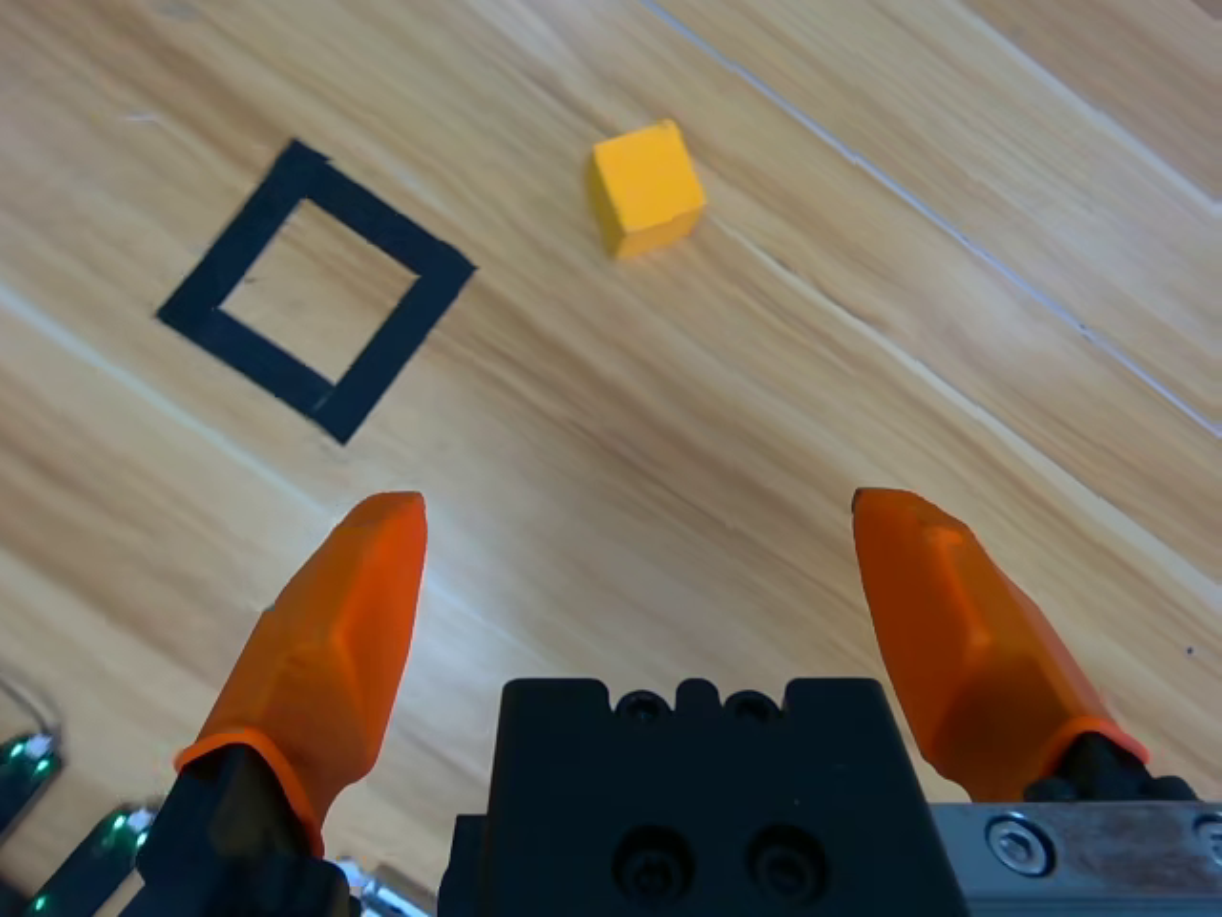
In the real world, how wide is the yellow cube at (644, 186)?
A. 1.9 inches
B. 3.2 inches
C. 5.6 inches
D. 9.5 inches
A. 1.9 inches
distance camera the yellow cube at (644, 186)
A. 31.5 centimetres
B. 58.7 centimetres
A. 31.5 centimetres
